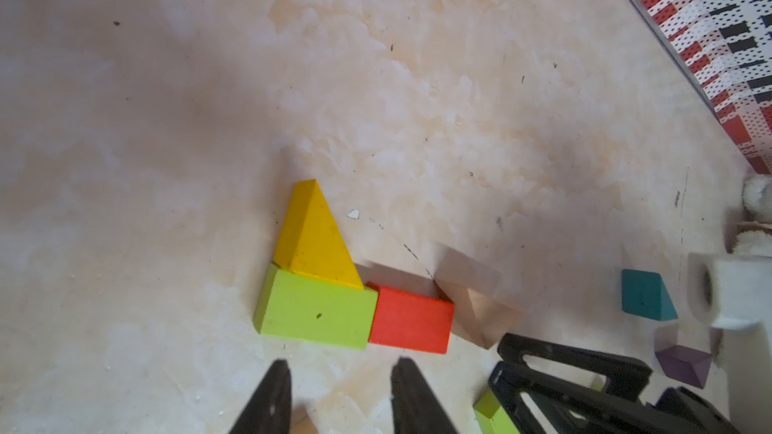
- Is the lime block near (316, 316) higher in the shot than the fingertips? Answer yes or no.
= yes
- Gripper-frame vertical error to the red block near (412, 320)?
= down by 61mm
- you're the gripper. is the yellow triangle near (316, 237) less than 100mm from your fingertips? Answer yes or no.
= yes
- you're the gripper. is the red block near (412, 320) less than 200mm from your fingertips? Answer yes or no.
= yes
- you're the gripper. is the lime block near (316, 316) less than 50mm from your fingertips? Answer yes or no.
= no
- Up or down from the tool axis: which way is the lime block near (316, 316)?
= down
